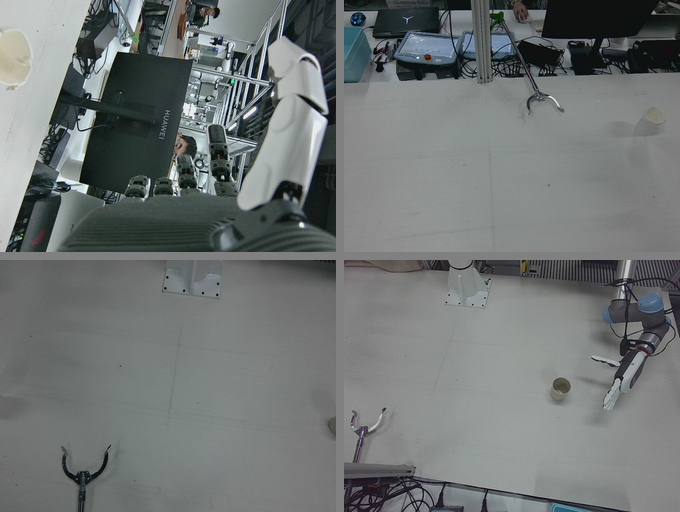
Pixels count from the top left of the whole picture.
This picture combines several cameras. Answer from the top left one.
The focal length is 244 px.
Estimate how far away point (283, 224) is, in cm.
7.7
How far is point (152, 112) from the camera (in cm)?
85.0
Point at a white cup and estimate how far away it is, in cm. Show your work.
Pixel: (14, 57)
Edges: (16, 29), (16, 88)
Size in pixels = 88 - 29 = 59 px
Real size: about 8.5 cm
Depth = focal length * real size / size in pixels = 244 * 8.5 / 59 = 35.2 cm
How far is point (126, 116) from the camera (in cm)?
79.3
